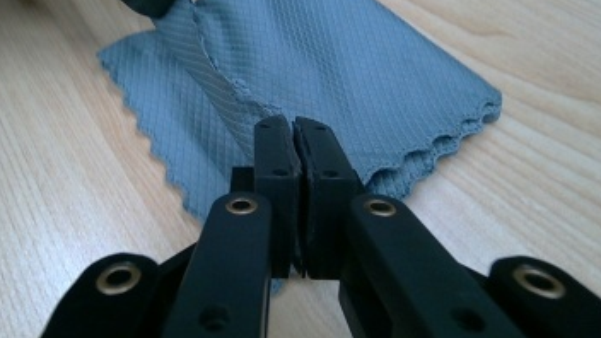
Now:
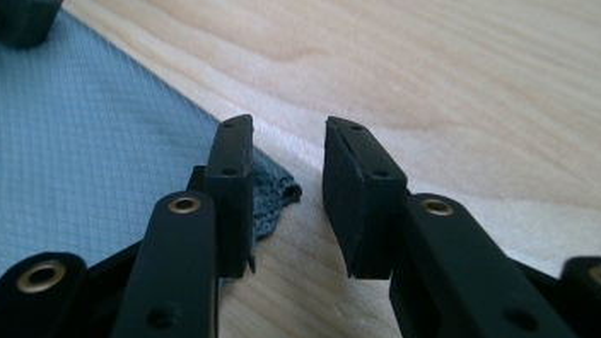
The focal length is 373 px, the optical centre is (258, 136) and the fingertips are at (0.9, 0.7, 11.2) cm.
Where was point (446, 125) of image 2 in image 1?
out of view
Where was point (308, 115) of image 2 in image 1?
[499, 74]
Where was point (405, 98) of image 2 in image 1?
[582, 79]
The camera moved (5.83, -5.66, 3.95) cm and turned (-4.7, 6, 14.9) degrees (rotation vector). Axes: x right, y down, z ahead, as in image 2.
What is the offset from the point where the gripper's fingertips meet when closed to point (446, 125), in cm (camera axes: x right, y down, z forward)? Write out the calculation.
Same point in image 1: out of view, so can't triangulate
Depth ≈ 12.0 cm
Right of the camera = (x - centre x) × depth / focal length = (446 - 258) × 12.0 / 373 = 6.0 cm
Down from the camera = (y - centre y) × depth / focal length = (125 - 136) × 12.0 / 373 = -0.4 cm
Offset = (right, down, depth) - fingertips = (6.0, -0.4, 12.0) - (0.9, 0.7, 11.2) = (5.1, -1.1, 0.8) cm
Between the fingers? no
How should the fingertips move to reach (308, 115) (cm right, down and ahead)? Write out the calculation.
Same point in image 1: (499, 74)
Lens distortion: small
With the camera's turn undone = (499, 74) rotated by (4.7, -6, -14.9) degrees = (426, -7)
Parallax in y = -7 - 115 = -122 px
Pixels from centre = -7 - 136 = -143 px
Depth = (focal length × move down - pixels from centre × move ahead) / parallax = (373 × (-5.66) - (-143) × 3.95) / (-122) = (-2111.18 - (-564.85)) / (-122) = -1546.33 / (-122) = 12.7 cm
Right of the camera = (x - centre x) × depth / focal length = (308 - 258) × 12.7 / 373 = 1.7 cm
Down from the camera = (y - centre y) × depth / focal length = (115 - 136) × 12.7 / 373 = -0.7 cm
Offset = (right, down, depth) - fingertips = (1.7, -0.7, 12.7) - (0.9, 0.7, 11.2) = (0.8, -1.4, 1.5) cm
Between the fingers? no
